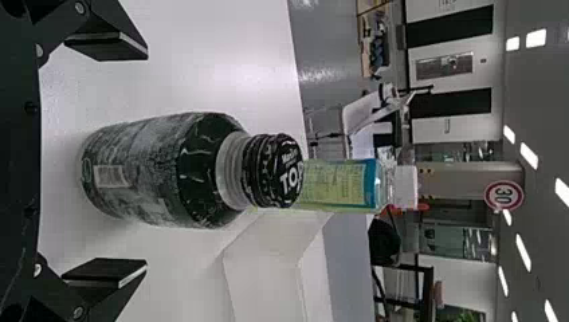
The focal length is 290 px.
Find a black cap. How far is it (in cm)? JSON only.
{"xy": [273, 167], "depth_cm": 13.5}
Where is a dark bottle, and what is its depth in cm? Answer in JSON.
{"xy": [176, 169], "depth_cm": 13.8}
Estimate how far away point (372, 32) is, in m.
4.643
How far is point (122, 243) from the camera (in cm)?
20.4
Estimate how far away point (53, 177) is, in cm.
16.8
